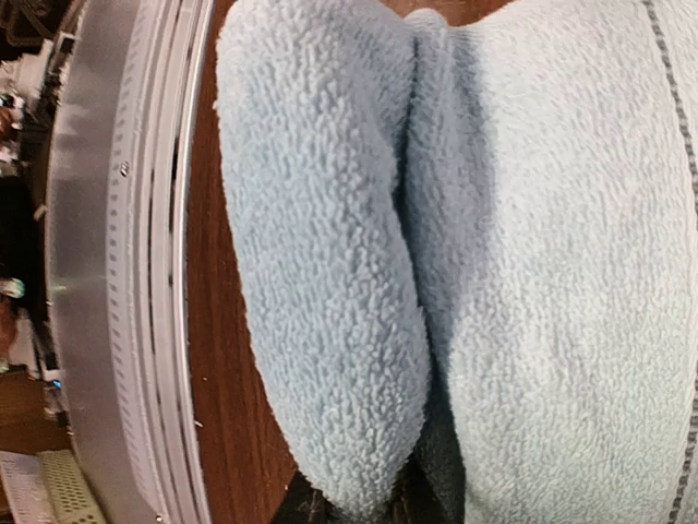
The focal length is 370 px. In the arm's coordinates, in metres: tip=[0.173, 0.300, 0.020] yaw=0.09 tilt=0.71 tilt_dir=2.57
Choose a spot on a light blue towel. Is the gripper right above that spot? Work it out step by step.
Light blue towel: at (488, 174)
Where the gripper would land: (387, 437)
Offset right in the picture ≈ 0.033 m
Offset up in the picture ≈ 0.073 m
Picture right, in the arm's axes = (cos(yaw), sin(yaw)) = (cos(0.09), sin(0.09)) = (0.996, 0.090)
Picture up, in the arm's axes = (-sin(yaw), cos(yaw)) = (-0.090, 0.996)
Move = offset right × picture right + offset up × picture up = 0.033 × (0.996, 0.090) + 0.073 × (-0.090, 0.996) = (0.026, 0.076) m
New position = tip + move = (0.173, 0.300) + (0.026, 0.076) = (0.199, 0.376) m
Length of the move = √(0.026² + 0.076²) = 0.080 m
Lined up (within 0.02 m)? 0.080 ≥ 0.02, so no
